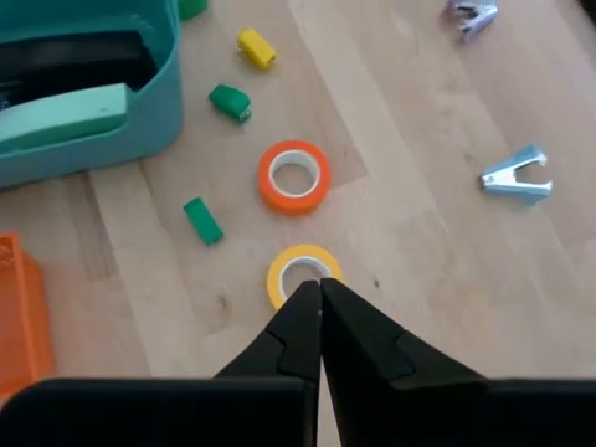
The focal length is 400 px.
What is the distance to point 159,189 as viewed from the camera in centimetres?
35.1

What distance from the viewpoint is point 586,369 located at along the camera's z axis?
0.347m

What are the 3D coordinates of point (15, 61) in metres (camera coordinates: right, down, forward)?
(-0.227, -0.130, 0.309)

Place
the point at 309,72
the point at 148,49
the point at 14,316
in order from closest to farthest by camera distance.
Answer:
the point at 14,316 < the point at 148,49 < the point at 309,72

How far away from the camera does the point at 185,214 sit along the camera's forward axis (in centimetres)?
34.8

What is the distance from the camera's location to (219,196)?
0.355 m

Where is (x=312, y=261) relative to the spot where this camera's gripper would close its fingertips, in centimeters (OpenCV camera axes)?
(0.6, 1.2, 22.0)

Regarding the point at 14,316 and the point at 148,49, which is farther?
the point at 148,49

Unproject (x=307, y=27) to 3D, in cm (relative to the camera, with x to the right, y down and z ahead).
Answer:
(0.9, -19.8, 40.8)

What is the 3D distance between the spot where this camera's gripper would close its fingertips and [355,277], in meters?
0.245

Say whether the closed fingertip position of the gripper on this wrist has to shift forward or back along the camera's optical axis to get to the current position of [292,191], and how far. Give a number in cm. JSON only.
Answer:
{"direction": "forward", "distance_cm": 23.7}

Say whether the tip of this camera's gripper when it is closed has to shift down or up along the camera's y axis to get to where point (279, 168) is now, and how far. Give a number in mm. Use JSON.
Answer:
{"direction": "up", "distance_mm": 68}

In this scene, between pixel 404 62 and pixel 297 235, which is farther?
pixel 404 62

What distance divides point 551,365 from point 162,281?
0.335 meters

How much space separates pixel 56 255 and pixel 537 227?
1.396 feet

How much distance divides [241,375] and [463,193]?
1.188ft

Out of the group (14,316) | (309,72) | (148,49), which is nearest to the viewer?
(14,316)

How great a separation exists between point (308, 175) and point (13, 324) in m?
0.270

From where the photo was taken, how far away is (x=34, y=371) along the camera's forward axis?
0.263 m

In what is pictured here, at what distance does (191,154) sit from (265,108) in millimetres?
82

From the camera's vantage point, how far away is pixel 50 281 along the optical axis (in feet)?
1.060

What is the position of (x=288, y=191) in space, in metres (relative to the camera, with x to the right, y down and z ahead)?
(-0.009, -0.027, 0.347)

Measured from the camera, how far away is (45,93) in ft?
1.093

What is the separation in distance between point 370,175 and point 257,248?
124 mm

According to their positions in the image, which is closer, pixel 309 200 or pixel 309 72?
pixel 309 200

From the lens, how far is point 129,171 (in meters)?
0.353

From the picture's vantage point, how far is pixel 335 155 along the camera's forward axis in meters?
0.376
